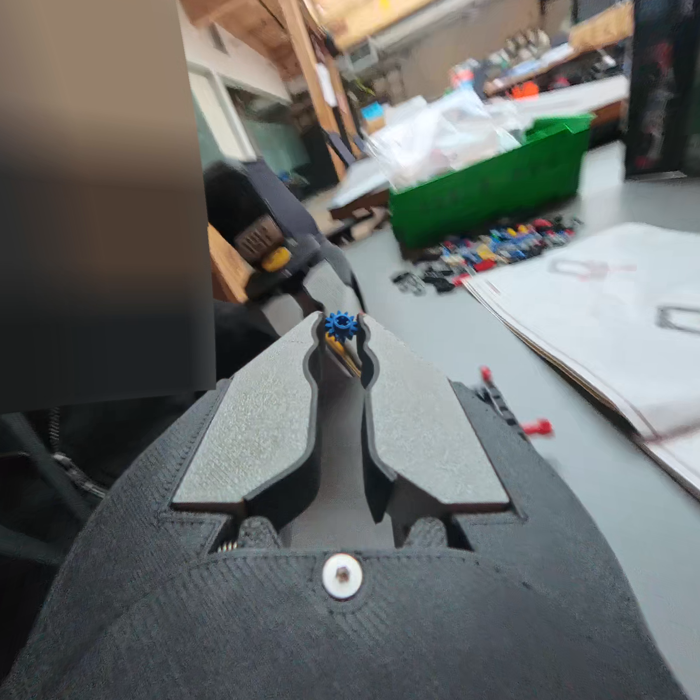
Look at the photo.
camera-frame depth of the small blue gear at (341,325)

6 in.

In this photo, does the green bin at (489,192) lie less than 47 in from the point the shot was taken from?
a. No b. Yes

b.

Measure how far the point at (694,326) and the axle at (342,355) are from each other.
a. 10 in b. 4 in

a.

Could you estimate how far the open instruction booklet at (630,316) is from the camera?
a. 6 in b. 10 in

b.

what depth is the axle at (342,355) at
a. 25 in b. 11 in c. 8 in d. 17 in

c.

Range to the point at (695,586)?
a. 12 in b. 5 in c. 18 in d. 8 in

b.

